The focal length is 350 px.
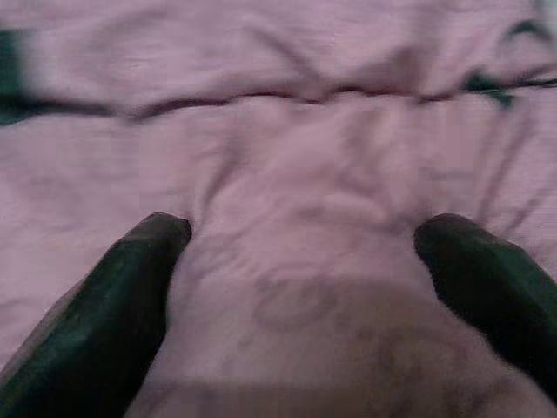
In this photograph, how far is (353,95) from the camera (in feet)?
0.36

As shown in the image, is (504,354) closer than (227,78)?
Yes

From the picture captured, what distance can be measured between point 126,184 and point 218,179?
2.6cm

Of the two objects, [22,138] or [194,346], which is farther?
[22,138]

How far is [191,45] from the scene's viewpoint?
0.10 metres

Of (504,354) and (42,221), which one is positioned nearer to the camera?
(504,354)

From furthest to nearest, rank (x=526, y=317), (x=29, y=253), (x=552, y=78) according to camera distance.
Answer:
(x=552, y=78) > (x=29, y=253) > (x=526, y=317)

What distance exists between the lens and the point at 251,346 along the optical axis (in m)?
0.06

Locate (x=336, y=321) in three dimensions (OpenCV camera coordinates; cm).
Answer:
(1.1, 2.1, 6.3)

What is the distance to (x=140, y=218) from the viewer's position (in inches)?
3.93

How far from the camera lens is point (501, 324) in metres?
0.07

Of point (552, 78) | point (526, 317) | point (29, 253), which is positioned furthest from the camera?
point (552, 78)

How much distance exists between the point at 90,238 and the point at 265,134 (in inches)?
2.16

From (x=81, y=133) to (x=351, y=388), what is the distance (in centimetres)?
9.4

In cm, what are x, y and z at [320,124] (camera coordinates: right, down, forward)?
(1.2, -2.3, 9.9)

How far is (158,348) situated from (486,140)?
0.339ft

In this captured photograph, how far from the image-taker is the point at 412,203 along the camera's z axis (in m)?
0.10

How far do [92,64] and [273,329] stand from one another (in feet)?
0.29

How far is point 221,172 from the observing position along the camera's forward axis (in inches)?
3.87

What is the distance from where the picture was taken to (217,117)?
0.333 ft

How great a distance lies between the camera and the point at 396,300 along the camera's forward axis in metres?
0.07

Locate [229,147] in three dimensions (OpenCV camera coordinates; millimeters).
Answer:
(-13, -16, 99)
